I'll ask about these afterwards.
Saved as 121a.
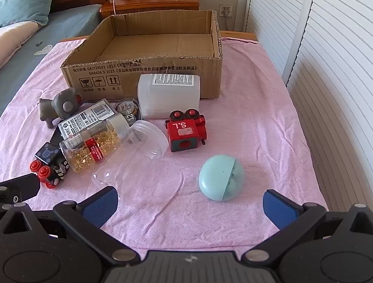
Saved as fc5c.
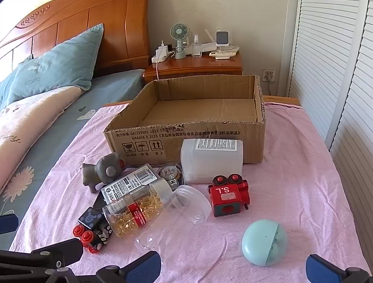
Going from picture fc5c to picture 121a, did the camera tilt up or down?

down

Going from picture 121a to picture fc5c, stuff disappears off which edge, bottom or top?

bottom

